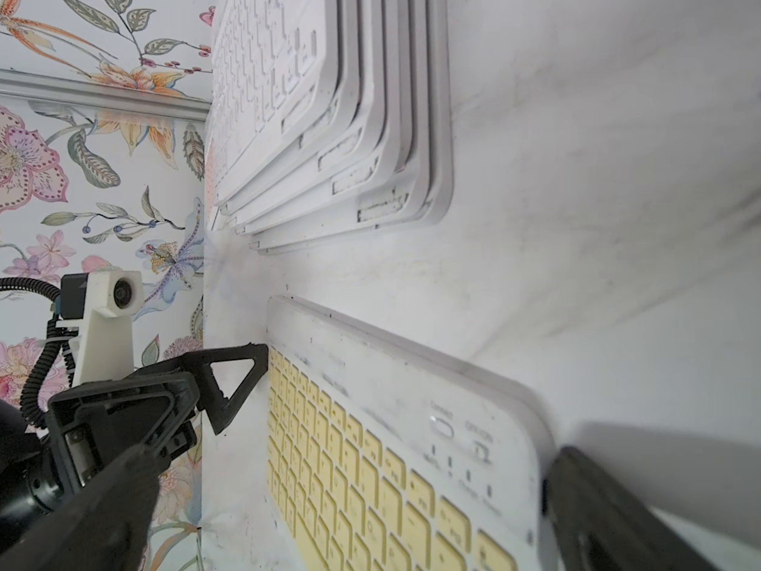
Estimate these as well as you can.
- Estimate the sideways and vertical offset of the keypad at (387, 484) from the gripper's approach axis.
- 1.2 centimetres to the right / 5.4 centimetres down
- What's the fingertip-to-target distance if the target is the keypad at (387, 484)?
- Around 6.5 centimetres
